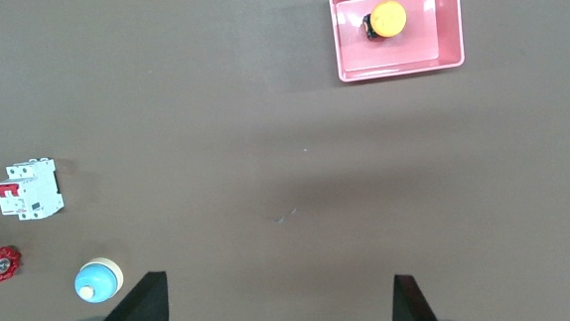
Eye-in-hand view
[request] Is the button over 0.87 in across? Reply YES or NO.
[reply] YES
[request] Is it left or right that the button needs to move in order to be horizontally centred in the image?
[reply] left
